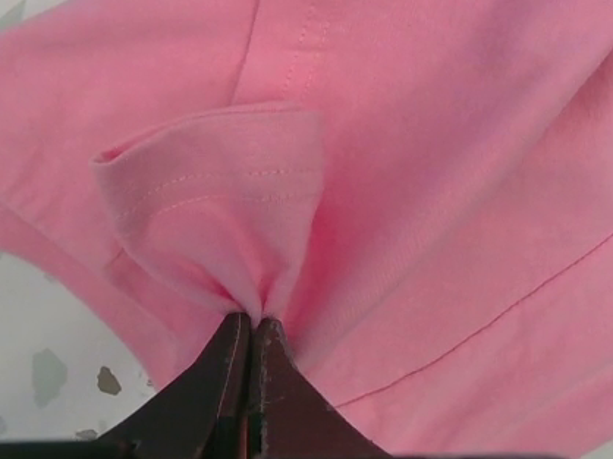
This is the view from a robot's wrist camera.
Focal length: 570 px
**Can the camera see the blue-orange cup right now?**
No

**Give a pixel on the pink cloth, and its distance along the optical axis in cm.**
(424, 125), 18.2 centimetres

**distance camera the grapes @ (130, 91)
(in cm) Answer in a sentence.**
I don't see the grapes anywhere in the frame.

